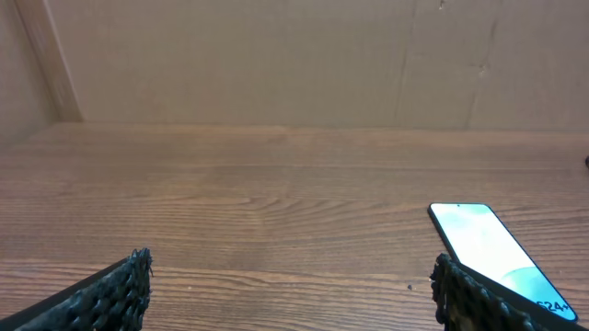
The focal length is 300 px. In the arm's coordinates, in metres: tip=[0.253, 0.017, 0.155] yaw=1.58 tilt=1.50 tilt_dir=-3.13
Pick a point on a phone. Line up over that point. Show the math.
Phone: pixel (487, 248)
Going straight down, the gripper lands: below the picture
Offset right in the picture ~ 0.203 m
Offset up in the picture ~ 0.161 m
Picture right, in the arm's axes = (cos(yaw), sin(yaw)) = (cos(1.58), sin(1.58)) = (-0.009, 1.000)
Picture up, in the arm's axes = (-sin(yaw), cos(yaw)) = (-1.000, -0.009)
Move = offset right * picture right + offset up * picture up = 0.203 * (-0.009, 1.000) + 0.161 * (-1.000, -0.009) = (-0.163, 0.202) m
New position = tip + move = (0.253, 0.017) + (-0.163, 0.202) = (0.090, 0.219) m
Distance to move = sqrt((-0.163)**2 + 0.202**2) = 0.260 m
Lined up before the move (within 0.02 m)? 0.260 >= 0.02, so no
